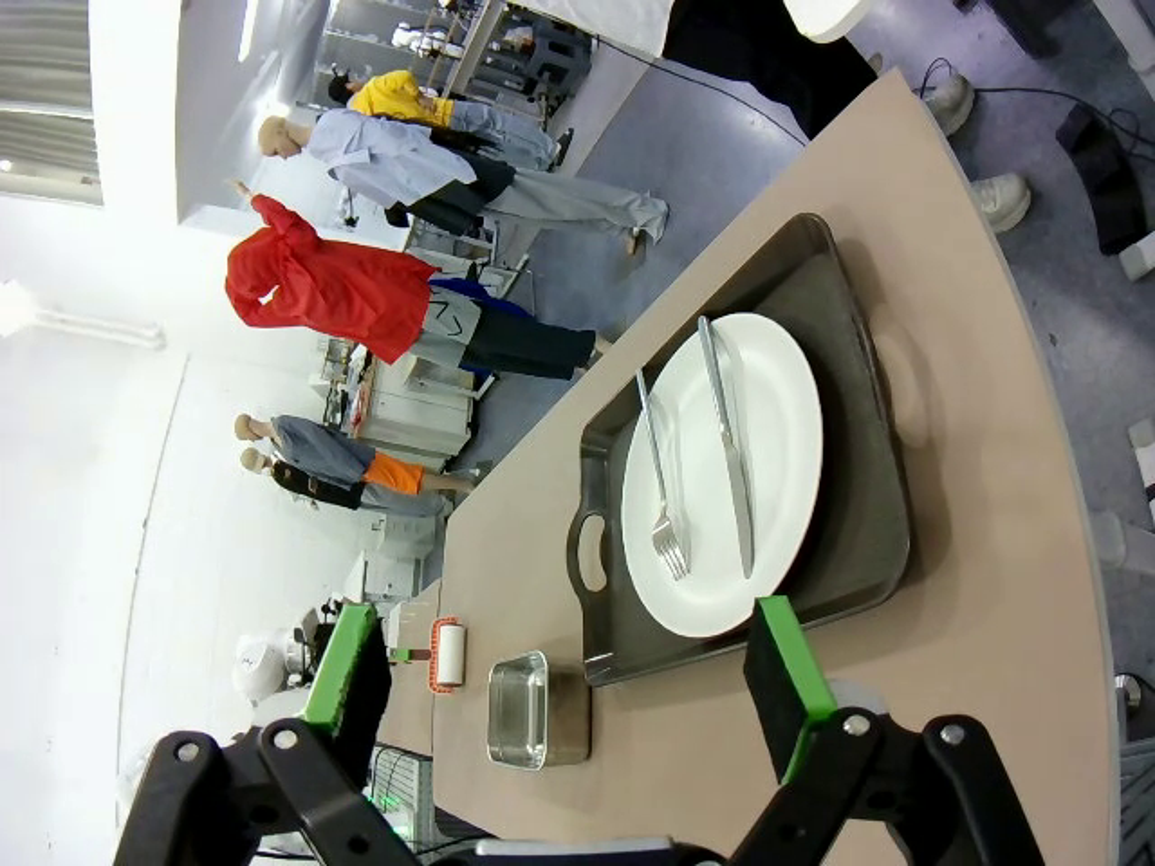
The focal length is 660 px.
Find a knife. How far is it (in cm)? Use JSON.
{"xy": [740, 491], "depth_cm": 47.5}
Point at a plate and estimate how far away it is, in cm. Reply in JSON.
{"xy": [771, 392], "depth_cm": 46.8}
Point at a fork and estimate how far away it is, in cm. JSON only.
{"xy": [663, 533], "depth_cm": 54.6}
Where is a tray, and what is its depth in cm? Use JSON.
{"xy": [849, 569], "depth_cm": 38.1}
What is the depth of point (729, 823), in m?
0.422
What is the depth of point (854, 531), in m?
0.383
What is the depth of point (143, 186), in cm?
332.8
